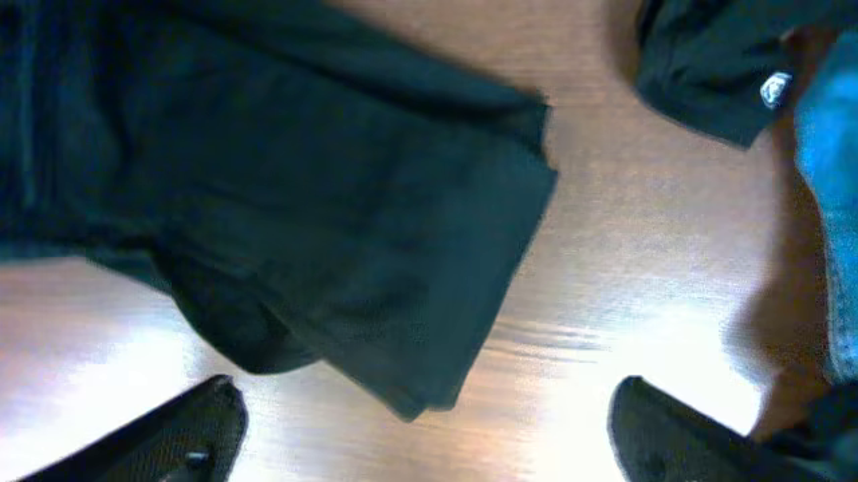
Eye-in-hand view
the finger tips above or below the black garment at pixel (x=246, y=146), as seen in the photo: Below.
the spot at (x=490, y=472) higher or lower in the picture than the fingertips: Lower.
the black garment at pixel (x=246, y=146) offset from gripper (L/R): 135 millimeters left.
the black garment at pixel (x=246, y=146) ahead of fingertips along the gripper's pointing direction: 250 millimeters.
